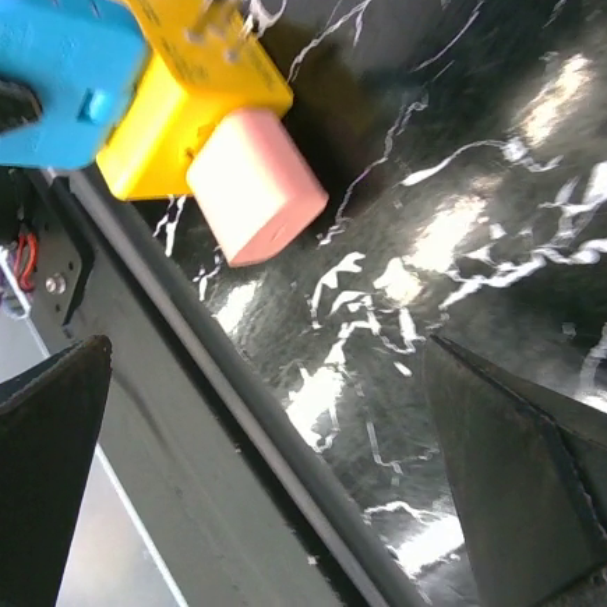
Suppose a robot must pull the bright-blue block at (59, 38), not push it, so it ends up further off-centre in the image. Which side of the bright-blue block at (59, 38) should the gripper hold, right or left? left
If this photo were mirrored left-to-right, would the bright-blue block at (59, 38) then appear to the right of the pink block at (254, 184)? yes
